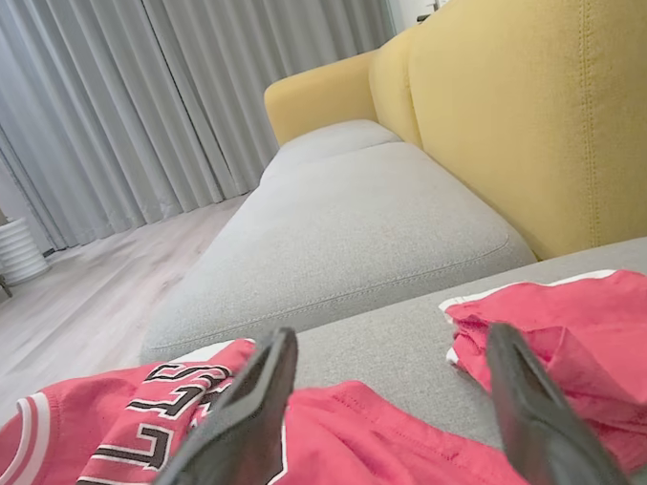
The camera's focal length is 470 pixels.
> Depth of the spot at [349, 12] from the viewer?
about 3.422 m
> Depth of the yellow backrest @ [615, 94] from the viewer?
about 0.486 m
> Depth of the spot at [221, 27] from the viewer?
about 3.467 m
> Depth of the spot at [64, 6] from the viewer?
about 3.450 m
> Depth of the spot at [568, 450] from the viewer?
about 0.069 m
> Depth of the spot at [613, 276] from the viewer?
about 0.301 m
